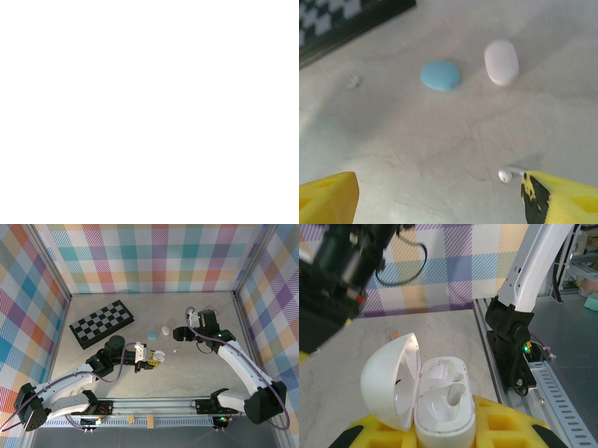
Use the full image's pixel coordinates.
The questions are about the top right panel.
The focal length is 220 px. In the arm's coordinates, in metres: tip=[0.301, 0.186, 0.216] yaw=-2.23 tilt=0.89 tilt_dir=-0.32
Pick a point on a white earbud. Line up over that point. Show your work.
White earbud: at (508, 173)
Going straight down, the gripper lands at: (503, 183)
Offset right in the picture ≈ 0.008 m
Offset up in the picture ≈ 0.010 m
Picture right, in the arm's axes = (cos(yaw), sin(yaw)) = (cos(-2.23), sin(-2.23)) = (-0.612, -0.790)
Picture up, in the arm's axes = (-sin(yaw), cos(yaw)) = (0.790, -0.612)
Move = offset right * picture right + offset up * picture up = 0.008 * (-0.612, -0.790) + 0.010 * (0.790, -0.612) = (0.003, -0.012) m
Goal = tip + move = (0.301, 0.186) + (0.003, -0.012) = (0.304, 0.174) m
Distance to move = sqrt(0.003^2 + (-0.012)^2) = 0.012 m
Lined up already (within 0.02 m)? 0.012 < 0.02, so yes
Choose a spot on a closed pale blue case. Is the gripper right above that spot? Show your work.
Closed pale blue case: at (441, 75)
Going straight down, the gripper lands at: (503, 183)
Offset right in the picture ≈ -0.066 m
Offset up in the picture ≈ 0.147 m
Picture right, in the arm's axes = (cos(yaw), sin(yaw)) = (cos(-2.23), sin(-2.23)) = (-0.612, -0.790)
Picture up, in the arm's axes = (-sin(yaw), cos(yaw)) = (0.790, -0.612)
Move = offset right * picture right + offset up * picture up = -0.066 * (-0.612, -0.790) + 0.147 * (0.790, -0.612) = (0.157, -0.038) m
Goal = tip + move = (0.301, 0.186) + (0.157, -0.038) = (0.458, 0.148) m
Distance to move = sqrt(0.157^2 + (-0.038)^2) = 0.162 m
Lined up (within 0.02 m)? 0.162 >= 0.02, so no
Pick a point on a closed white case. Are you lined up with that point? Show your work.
Closed white case: at (501, 62)
Going straight down, the gripper lands at: (503, 183)
Offset right in the picture ≈ 0.019 m
Offset up in the picture ≈ 0.146 m
Picture right, in the arm's axes = (cos(yaw), sin(yaw)) = (cos(-2.23), sin(-2.23)) = (-0.612, -0.790)
Picture up, in the arm's axes = (-sin(yaw), cos(yaw)) = (0.790, -0.612)
Move = offset right * picture right + offset up * picture up = 0.019 * (-0.612, -0.790) + 0.146 * (0.790, -0.612) = (0.104, -0.104) m
Goal = tip + move = (0.301, 0.186) + (0.104, -0.104) = (0.405, 0.082) m
Distance to move = sqrt(0.104^2 + (-0.104)^2) = 0.147 m
Lined up (within 0.02 m)? 0.147 >= 0.02, so no
